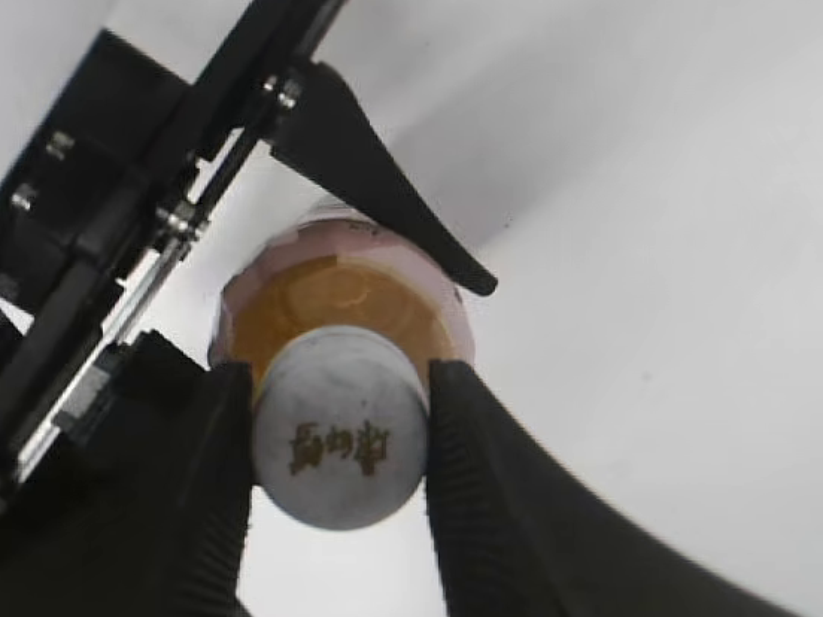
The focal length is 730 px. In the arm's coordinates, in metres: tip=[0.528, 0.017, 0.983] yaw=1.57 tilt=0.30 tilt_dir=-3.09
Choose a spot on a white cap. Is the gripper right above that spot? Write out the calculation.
White cap: pixel (339, 441)
Spot straight below the gripper: (342, 418)
Offset right in the image ≈ -0.001 m
Offset up in the image ≈ -0.001 m
Image right, in the arm's axes = (cos(yaw), sin(yaw)) = (cos(1.57), sin(1.57)) = (0.001, 1.000)
Image up, in the arm's axes = (-sin(yaw), cos(yaw)) = (-1.000, 0.001)
Move = offset right · image right + offset up · image up = -0.001 · (0.001, 1.000) + (-0.001) · (-1.000, 0.001) = (0.001, -0.001) m
Target = tip + move = (0.528, 0.017) + (0.001, -0.001) = (0.529, 0.016) m
Length of the move = √(0.001² + (-0.001)²) = 0.001 m
Lined up (within 0.02 m)? 0.001 < 0.02, so yes
